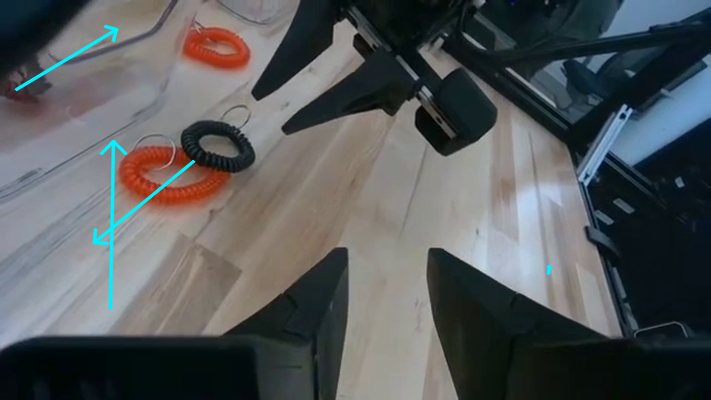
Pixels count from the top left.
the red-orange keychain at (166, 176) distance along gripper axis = 0.111 meters
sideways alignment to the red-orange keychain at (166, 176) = 0.125 meters left
